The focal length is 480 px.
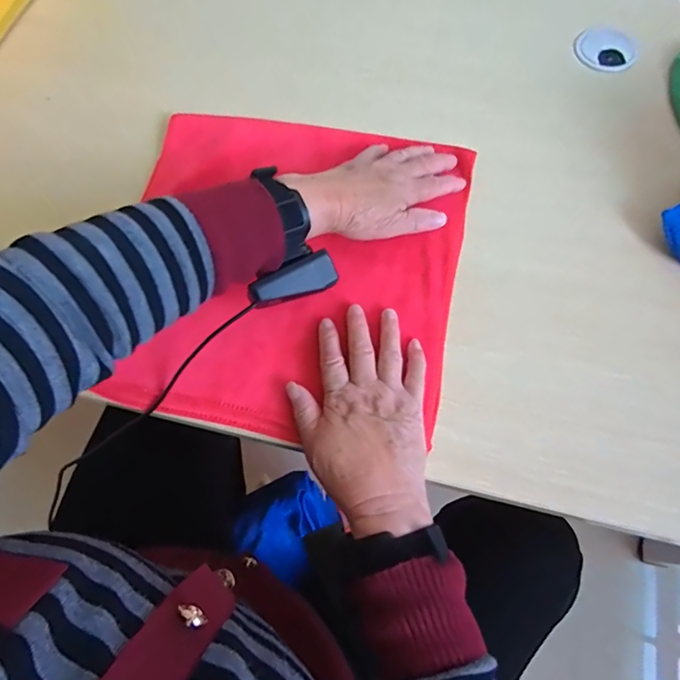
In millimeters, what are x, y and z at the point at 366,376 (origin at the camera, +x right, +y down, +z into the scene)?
(21, 29, 375)

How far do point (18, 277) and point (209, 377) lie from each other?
0.563 feet

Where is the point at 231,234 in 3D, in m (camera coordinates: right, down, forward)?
(-0.073, -0.071, 0.321)

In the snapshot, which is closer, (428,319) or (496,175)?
(428,319)

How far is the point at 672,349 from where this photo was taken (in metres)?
0.40

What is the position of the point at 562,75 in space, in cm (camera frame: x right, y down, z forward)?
(25.6, -30.5, 54.9)

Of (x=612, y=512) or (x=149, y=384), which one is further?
(x=149, y=384)

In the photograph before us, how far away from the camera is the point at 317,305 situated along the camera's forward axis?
1.366 ft

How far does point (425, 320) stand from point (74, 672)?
325 millimetres

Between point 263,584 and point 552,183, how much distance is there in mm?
463

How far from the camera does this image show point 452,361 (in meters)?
0.41

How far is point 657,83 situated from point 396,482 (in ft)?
1.71

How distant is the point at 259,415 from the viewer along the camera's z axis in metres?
0.39

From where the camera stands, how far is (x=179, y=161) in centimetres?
49.9

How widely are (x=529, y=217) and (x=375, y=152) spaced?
16.0cm

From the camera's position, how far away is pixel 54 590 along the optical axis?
0.674ft

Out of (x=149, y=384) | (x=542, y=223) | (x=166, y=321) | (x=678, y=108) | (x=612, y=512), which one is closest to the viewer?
(x=166, y=321)

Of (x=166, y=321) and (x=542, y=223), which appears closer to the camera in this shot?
(x=166, y=321)

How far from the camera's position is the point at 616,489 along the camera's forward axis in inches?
14.33

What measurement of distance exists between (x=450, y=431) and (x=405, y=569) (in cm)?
12.5

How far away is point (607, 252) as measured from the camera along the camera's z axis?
440mm

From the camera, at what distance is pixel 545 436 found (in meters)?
0.38

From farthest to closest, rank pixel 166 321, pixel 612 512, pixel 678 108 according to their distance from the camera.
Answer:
1. pixel 678 108
2. pixel 612 512
3. pixel 166 321
